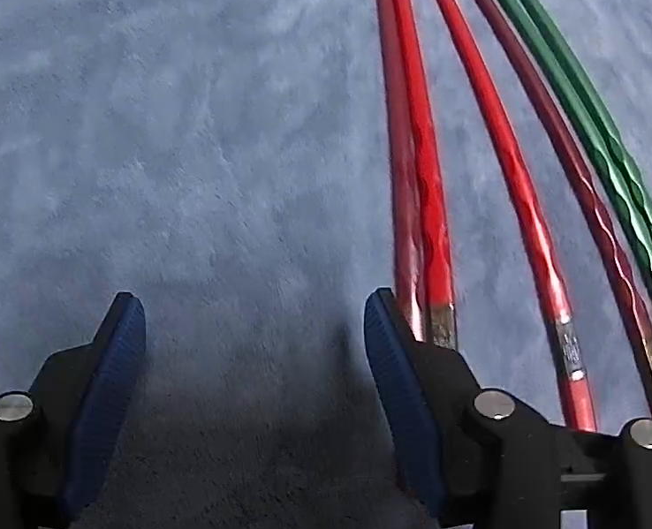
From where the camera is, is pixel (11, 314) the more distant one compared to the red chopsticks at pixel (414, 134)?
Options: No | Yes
No
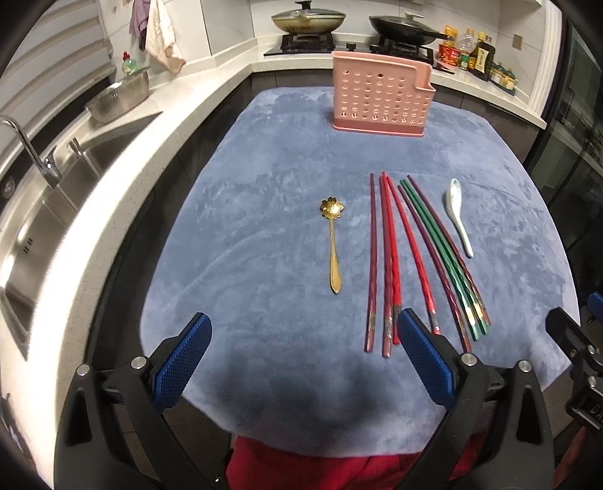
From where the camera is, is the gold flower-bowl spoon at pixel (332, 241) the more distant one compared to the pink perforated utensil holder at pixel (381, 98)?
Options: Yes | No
No
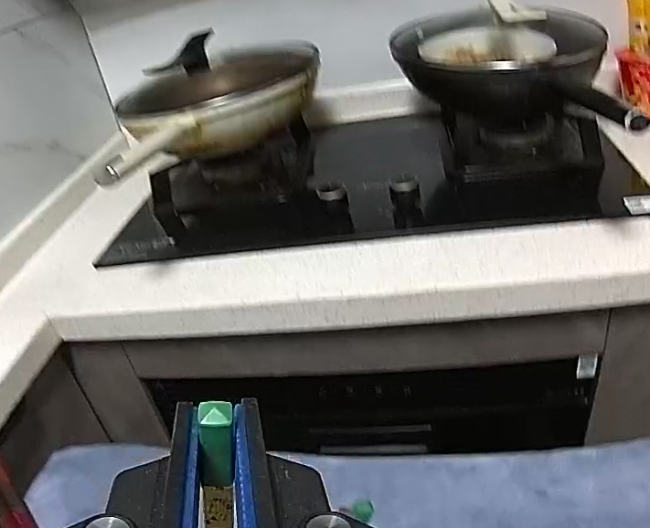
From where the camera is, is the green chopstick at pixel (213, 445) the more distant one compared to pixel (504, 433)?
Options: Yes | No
No
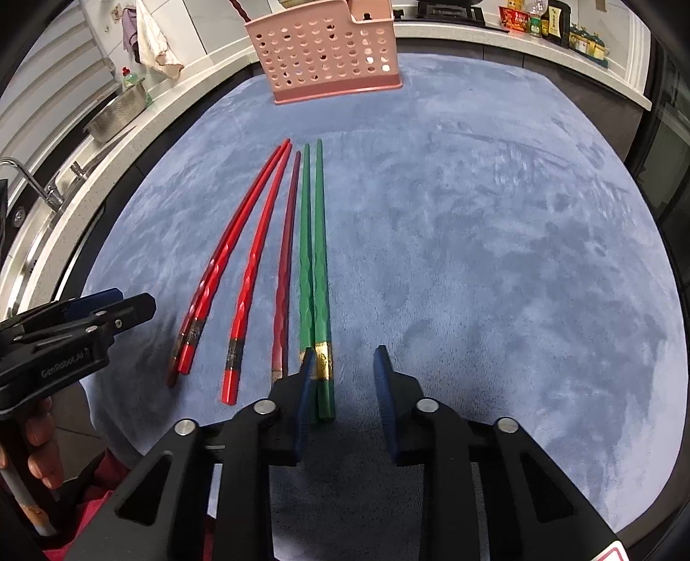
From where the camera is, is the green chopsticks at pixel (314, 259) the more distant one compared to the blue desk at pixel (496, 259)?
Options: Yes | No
Yes
